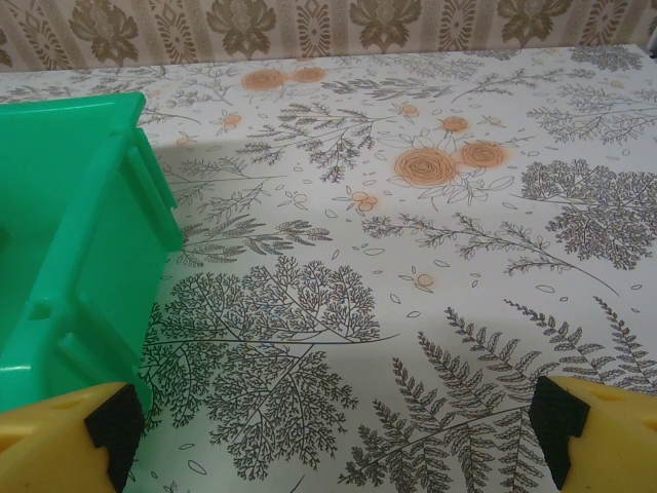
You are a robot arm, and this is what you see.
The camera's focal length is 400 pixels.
- How far is the green bin at pixel <72, 237> from where the picture was taken? [centimetres]
- The green bin at pixel <72, 237> has a depth from the camera of 13.1 cm.
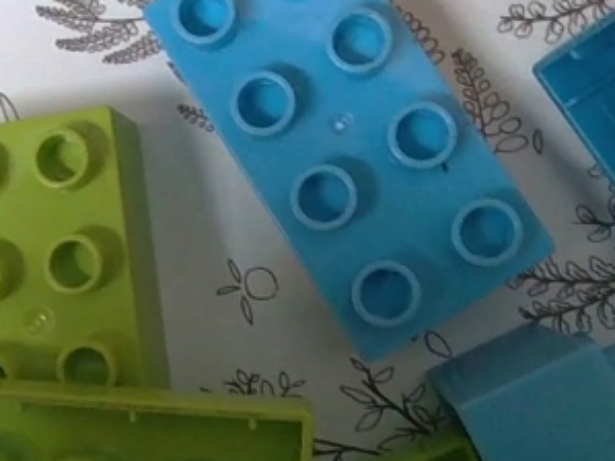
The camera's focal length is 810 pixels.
- How far is the blue eight-stud brick at pixel <346, 161> from where the picture was taken? [centimetres]
- The blue eight-stud brick at pixel <346, 161> has a depth from the camera of 11.9 cm.
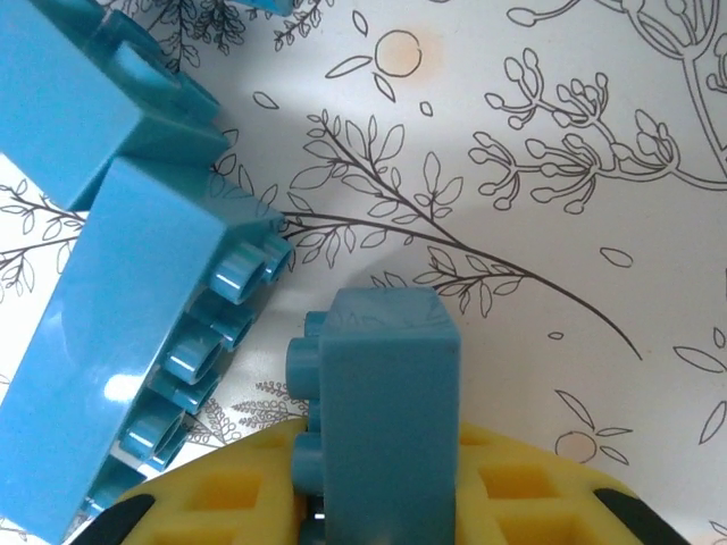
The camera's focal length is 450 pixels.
- How far is the small blue brick at pixel <386, 387> from where the picture was taken? [centimetres]
- The small blue brick at pixel <386, 387> has a depth from the camera of 6.1 cm.
